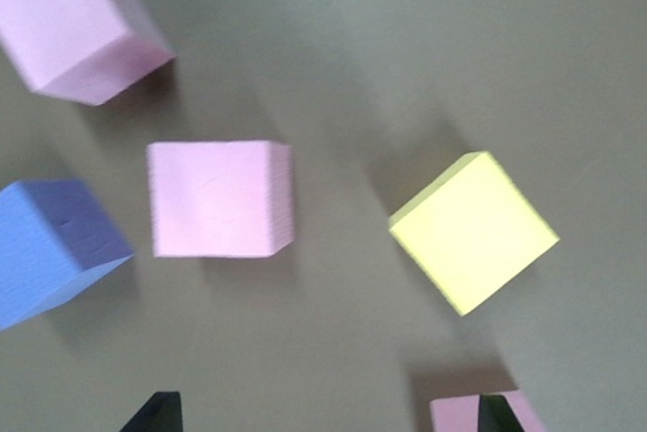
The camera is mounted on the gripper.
From the camera's viewpoint, should the pink block near (x=59, y=4) be moved right or left to close the sideways gap to the yellow foam cube near (x=470, y=229)?

right

If the pink block near (x=59, y=4) and the lilac block near (x=454, y=415) traded places in a tray, with the pink block near (x=59, y=4) moving to where the lilac block near (x=454, y=415) is, which way in the image would the pink block near (x=59, y=4) move, right or left?

right

If you were moving the yellow foam cube near (x=470, y=229) instead, would you move it right or left, as the camera sees it, to put it dead centre?

left

Assuming x increases rightward, does the lilac block near (x=454, y=415) have a larger x-coordinate than the image's centre pixel?

yes

Which edge of the photo, left or right, is the blue block near (x=40, y=240) farther from?

right

